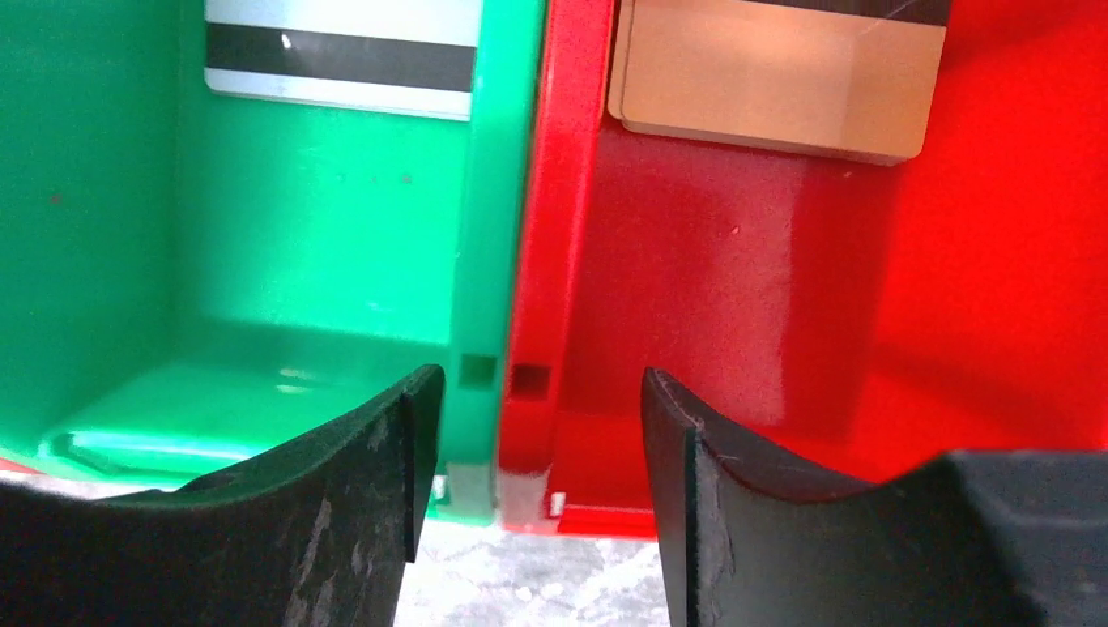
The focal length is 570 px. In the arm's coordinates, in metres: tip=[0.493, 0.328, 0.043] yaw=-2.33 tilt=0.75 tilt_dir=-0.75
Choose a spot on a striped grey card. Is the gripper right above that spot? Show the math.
Striped grey card: pixel (342, 54)
Going straight down, the gripper lands at: (542, 381)
Offset right in the image ~ -0.058 m
Offset up in the image ~ 0.090 m
Image right, in the arm's axes = (cos(yaw), sin(yaw)) = (cos(-2.33), sin(-2.33)) = (-0.688, -0.725)
Image up, in the arm's axes = (-sin(yaw), cos(yaw)) = (0.725, -0.688)
Move = offset right * image right + offset up * image up = -0.058 * (-0.688, -0.725) + 0.090 * (0.725, -0.688) = (0.105, -0.020) m
New position = tip + move = (0.493, 0.328) + (0.105, -0.020) = (0.598, 0.308) m
Length of the move = sqrt(0.105**2 + (-0.020)**2) = 0.107 m
Lined up (within 0.02 m)? 0.107 >= 0.02, so no
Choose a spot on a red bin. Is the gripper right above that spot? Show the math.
Red bin: pixel (784, 289)
Going straight down, the gripper lands at: (542, 381)
Offset right in the image ~ 0.074 m
Offset up in the image ~ 0.022 m
Image right, in the arm's axes = (cos(yaw), sin(yaw)) = (cos(-2.33), sin(-2.33)) = (-0.688, -0.725)
Image up, in the arm's axes = (-sin(yaw), cos(yaw)) = (0.725, -0.688)
Move = offset right * image right + offset up * image up = 0.074 * (-0.688, -0.725) + 0.022 * (0.725, -0.688) = (-0.035, -0.069) m
New position = tip + move = (0.493, 0.328) + (-0.035, -0.069) = (0.458, 0.259) m
Length of the move = sqrt((-0.035)**2 + (-0.069)**2) = 0.077 m
Lined up (within 0.02 m)? 0.077 >= 0.02, so no
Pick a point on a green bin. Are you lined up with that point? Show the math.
Green bin: pixel (327, 210)
Going straight down, the gripper lands at: (542, 381)
Offset right in the image ~ -0.067 m
Offset up in the image ~ 0.046 m
Image right, in the arm's axes = (cos(yaw), sin(yaw)) = (cos(-2.33), sin(-2.33)) = (-0.688, -0.725)
Image up, in the arm's axes = (-sin(yaw), cos(yaw)) = (0.725, -0.688)
Move = offset right * image right + offset up * image up = -0.067 * (-0.688, -0.725) + 0.046 * (0.725, -0.688) = (0.079, 0.017) m
New position = tip + move = (0.493, 0.328) + (0.079, 0.017) = (0.572, 0.345) m
Length of the move = sqrt(0.079**2 + 0.017**2) = 0.081 m
Lined up (within 0.02 m)? 0.081 >= 0.02, so no
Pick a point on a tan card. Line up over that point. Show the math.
Tan card: pixel (776, 79)
Going straight down, the gripper lands at: (542, 381)
Offset right in the image ~ 0.066 m
Offset up in the image ~ 0.083 m
Image right, in the arm's axes = (cos(yaw), sin(yaw)) = (cos(-2.33), sin(-2.33)) = (-0.688, -0.725)
Image up, in the arm's axes = (-sin(yaw), cos(yaw)) = (0.725, -0.688)
Move = offset right * image right + offset up * image up = 0.066 * (-0.688, -0.725) + 0.083 * (0.725, -0.688) = (0.015, -0.105) m
New position = tip + move = (0.493, 0.328) + (0.015, -0.105) = (0.508, 0.223) m
Length of the move = sqrt(0.015**2 + (-0.105)**2) = 0.106 m
Already lined up (within 0.02 m)? 0.106 >= 0.02, so no
